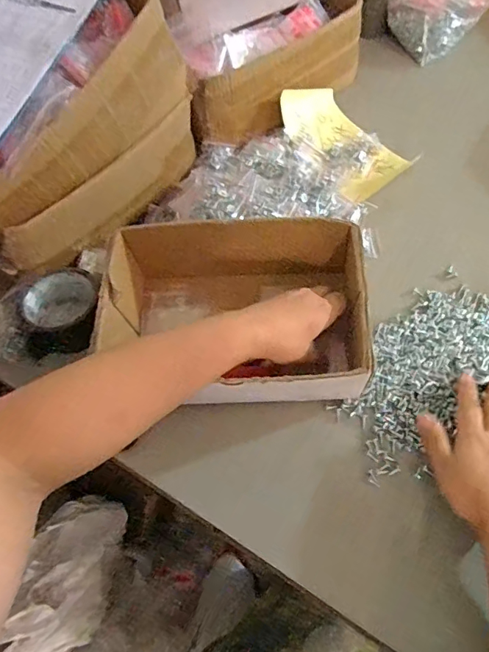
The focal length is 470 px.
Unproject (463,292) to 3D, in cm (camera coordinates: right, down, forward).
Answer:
(26.7, -3.9, 53.9)

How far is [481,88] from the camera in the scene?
2.560 feet

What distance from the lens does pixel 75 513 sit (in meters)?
0.791

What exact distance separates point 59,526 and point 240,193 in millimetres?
596

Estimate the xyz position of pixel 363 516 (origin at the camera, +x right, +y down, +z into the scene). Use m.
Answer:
(0.116, 0.183, 0.423)

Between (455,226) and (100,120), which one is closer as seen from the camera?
(100,120)

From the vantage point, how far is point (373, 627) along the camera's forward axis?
14.86 inches

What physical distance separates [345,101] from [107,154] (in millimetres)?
427

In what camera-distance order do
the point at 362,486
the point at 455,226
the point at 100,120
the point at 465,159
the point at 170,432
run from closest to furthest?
the point at 362,486, the point at 170,432, the point at 100,120, the point at 455,226, the point at 465,159

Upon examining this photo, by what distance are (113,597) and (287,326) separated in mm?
602

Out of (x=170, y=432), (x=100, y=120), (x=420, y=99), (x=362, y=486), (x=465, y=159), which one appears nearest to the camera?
(x=362, y=486)

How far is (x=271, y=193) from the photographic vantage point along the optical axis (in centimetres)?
61.4

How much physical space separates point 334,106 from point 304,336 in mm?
515

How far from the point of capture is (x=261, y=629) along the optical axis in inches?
21.80

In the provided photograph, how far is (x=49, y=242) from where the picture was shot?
0.583 metres

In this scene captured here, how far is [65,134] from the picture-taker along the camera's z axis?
52.3 centimetres

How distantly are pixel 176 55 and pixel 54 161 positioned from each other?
0.200 metres

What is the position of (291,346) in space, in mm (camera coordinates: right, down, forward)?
(45, 20, 417)

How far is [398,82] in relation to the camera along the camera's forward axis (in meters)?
0.814

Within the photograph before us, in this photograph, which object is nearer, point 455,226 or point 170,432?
point 170,432

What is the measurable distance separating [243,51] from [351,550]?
2.260 feet

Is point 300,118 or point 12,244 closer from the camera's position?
point 12,244

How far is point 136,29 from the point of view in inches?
20.86
